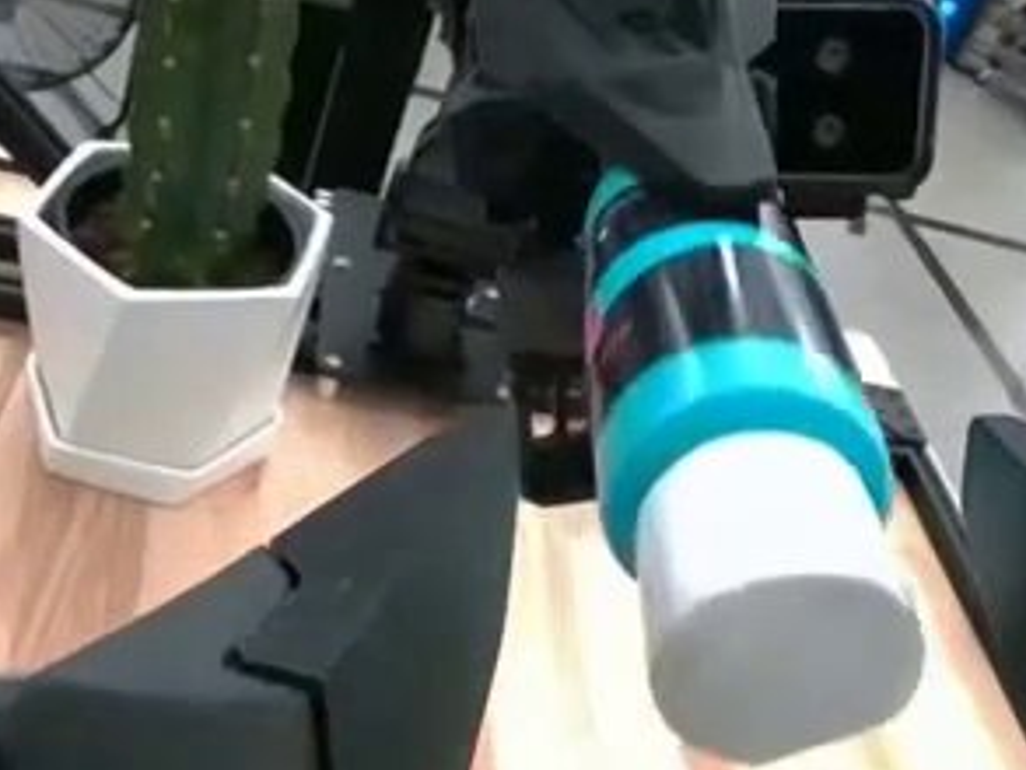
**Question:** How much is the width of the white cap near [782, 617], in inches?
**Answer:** 1.0 inches.

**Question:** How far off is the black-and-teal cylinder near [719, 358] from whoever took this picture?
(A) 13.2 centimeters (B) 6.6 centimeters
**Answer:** A

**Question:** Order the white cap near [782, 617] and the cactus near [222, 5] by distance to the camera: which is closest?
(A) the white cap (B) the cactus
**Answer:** A

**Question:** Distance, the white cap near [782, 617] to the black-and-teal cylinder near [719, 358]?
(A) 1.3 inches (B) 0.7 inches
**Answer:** A

